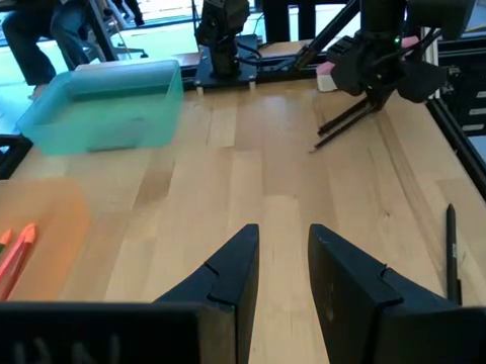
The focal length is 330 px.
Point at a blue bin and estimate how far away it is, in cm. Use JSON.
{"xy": [106, 109], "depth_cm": 65.8}
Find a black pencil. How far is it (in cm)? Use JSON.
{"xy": [453, 284], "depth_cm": 34.0}
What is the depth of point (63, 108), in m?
0.656
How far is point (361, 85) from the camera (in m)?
0.457
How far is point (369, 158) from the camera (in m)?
0.491
